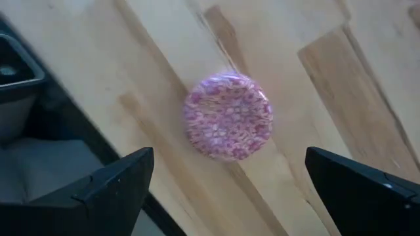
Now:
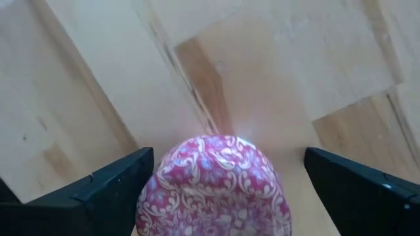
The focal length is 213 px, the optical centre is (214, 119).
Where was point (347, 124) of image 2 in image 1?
[320, 52]
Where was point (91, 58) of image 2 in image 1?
[150, 26]
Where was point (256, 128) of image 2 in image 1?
[260, 62]
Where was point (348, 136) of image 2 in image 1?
[322, 60]
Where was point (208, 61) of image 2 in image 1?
[225, 19]
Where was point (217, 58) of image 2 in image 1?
[231, 17]
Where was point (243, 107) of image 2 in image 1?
[250, 48]
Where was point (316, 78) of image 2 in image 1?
[296, 22]
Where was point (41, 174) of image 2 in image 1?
[117, 114]
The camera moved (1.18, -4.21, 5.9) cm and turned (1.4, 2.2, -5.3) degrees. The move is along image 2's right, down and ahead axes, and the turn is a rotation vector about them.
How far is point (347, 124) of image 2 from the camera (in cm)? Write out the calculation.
In image 1: (320, 52)
Lens distortion: small
Without the rotation = (320, 52) rotated by (-1.4, -2.2, 5.3) degrees = (315, 68)
Disparity in y = 68 − 124 = -56 px
Pixels from centre = 68 − 119 = -51 px
Depth = (focal length × move down − pixels from centre × move ahead) ÷ disparity = (213 × (-4.21) − (-51) × 5.9) ÷ (-56) = (-896.73 − (-300.9)) ÷ (-56) = -595.83 ÷ (-56) = 10.6 cm
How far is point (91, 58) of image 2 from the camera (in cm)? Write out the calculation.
In image 1: (150, 26)
Lens distortion: small
Without the rotation = (150, 26) rotated by (-1.4, -2.2, 5.3) degrees = (150, 25)
Disparity in x = 150 − 91 = 59 px
Pixels from centre = 150 − 214 = -64 px
Depth = (focal length × move right − pixels from centre × move ahead) ÷ disparity = (213 × 1.18 − (-64) × 5.9) ÷ 59 = (251.34 − (-377.6)) ÷ 59 = 628.94 ÷ 59 = 10.7 cm
